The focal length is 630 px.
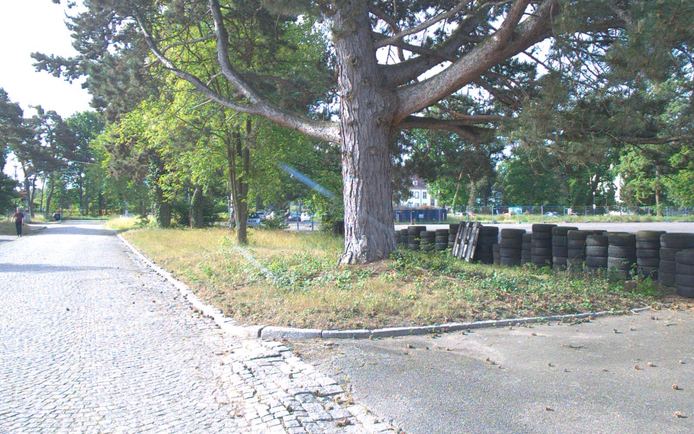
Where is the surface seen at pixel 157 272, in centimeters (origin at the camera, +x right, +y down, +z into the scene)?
(-516, 144, 1730)

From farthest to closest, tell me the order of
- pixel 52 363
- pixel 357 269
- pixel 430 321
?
pixel 357 269 → pixel 430 321 → pixel 52 363

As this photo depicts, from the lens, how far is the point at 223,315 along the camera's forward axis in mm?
9040

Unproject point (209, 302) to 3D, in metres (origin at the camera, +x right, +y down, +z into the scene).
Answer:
(-2.29, 1.35, 10.55)

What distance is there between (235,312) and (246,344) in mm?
1569

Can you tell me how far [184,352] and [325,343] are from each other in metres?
1.62

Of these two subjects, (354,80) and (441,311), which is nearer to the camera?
(441,311)

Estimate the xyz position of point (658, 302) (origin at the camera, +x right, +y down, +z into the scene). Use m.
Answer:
(4.99, 1.30, 10.07)

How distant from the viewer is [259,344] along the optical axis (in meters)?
7.33

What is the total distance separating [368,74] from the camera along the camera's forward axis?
11.7m

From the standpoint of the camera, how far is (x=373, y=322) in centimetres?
796

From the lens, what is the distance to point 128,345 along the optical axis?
297 inches

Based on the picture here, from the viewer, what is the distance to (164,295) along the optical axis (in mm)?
12230

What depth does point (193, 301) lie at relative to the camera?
37.2ft

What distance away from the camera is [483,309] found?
870 centimetres

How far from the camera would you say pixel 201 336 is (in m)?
8.10

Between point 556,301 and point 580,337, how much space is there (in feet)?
6.08

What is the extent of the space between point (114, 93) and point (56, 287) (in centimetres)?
631

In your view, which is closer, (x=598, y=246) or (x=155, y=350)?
(x=155, y=350)

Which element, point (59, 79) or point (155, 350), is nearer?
point (155, 350)

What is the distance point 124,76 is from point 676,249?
47.2 ft

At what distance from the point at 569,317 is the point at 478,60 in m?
4.32

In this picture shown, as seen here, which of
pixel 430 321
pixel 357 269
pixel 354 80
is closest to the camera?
pixel 430 321
